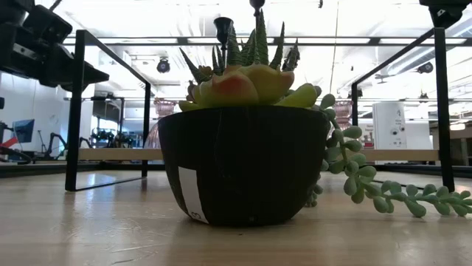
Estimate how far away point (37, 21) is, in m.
0.362
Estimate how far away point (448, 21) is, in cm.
45.5
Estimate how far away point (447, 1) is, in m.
0.407
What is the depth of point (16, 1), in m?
0.380
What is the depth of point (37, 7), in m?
0.363
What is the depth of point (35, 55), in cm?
34.3
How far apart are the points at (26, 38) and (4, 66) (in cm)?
9.0
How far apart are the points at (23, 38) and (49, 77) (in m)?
0.058
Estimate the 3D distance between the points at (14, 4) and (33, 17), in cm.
5.5
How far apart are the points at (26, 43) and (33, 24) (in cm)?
3.2
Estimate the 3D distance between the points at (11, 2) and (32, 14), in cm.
5.3
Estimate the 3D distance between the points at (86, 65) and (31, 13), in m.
0.122
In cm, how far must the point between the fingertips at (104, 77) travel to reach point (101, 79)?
0.6
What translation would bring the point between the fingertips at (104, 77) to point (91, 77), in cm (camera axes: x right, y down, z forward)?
-1.6, 0.2, -1.0
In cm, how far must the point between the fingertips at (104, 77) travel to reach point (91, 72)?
2.0
